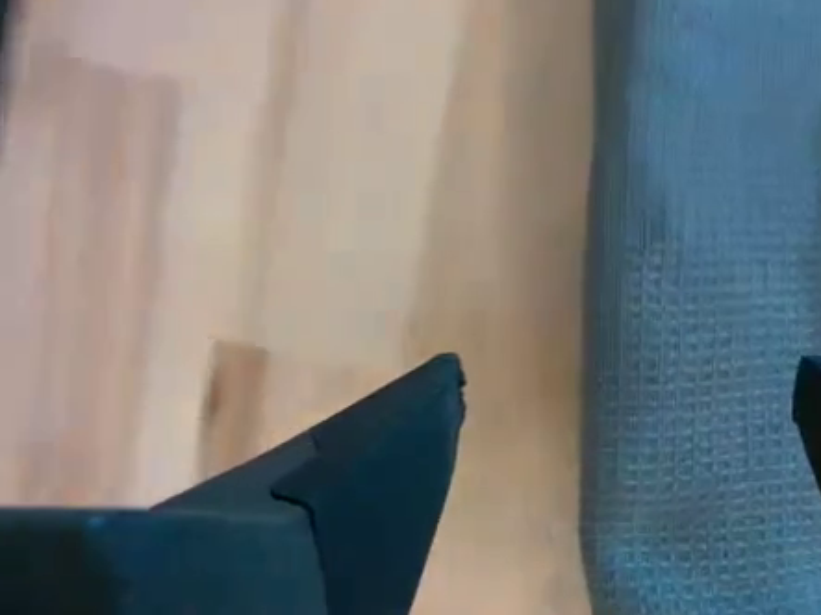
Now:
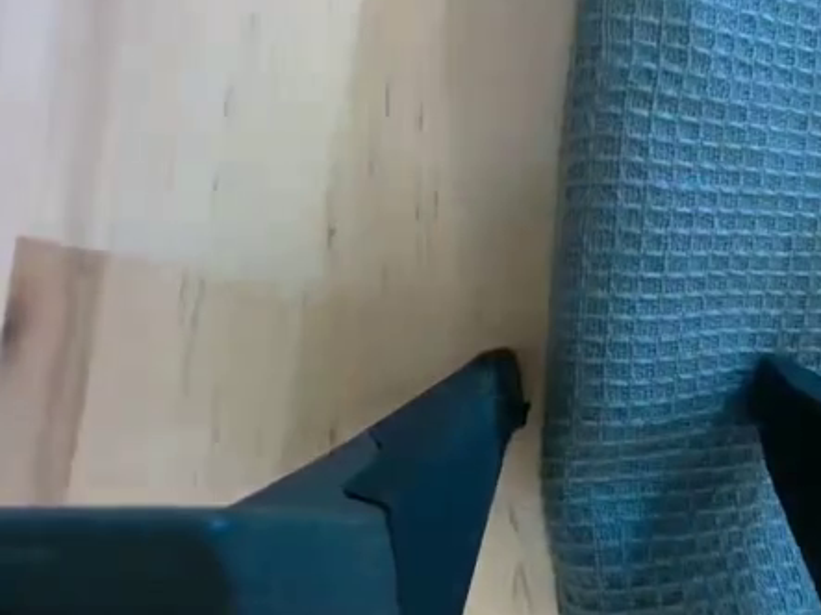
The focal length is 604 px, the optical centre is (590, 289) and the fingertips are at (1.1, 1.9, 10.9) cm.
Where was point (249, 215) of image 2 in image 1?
[359, 329]
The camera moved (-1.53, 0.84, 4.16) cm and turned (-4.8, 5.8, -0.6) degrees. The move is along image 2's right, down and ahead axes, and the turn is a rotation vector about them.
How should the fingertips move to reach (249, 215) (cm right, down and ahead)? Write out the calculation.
In image 1: (359, 329)
Lens distortion: small
With the camera's turn undone = (359, 329) rotated by (4.8, -5.8, 0.6) degrees = (286, 276)
Disparity in y = 276 - 215 = 61 px
Pixels from centre = 276 - 289 = -13 px
Depth = (focal length * move down - pixels from centre * move ahead) / disparity = (604 * 0.84 - (-13) * 4.16) / 61 = (507.36 - (-54.08)) / 61 = 561.44 / 61 = 9.2 cm
Right of the camera = (x - centre x) * depth / focal length = (249 - 590) * 9.2 / 604 = -5.2 cm
Down from the camera = (y - centre y) * depth / focal length = (215 - 289) * 9.2 / 604 = -1.1 cm
Offset = (right, down, depth) - fingertips = (-5.2, -1.1, 9.2) - (1.1, 1.9, 10.9) = (-6.3, -3.0, -1.7) cm
Between the fingers? no
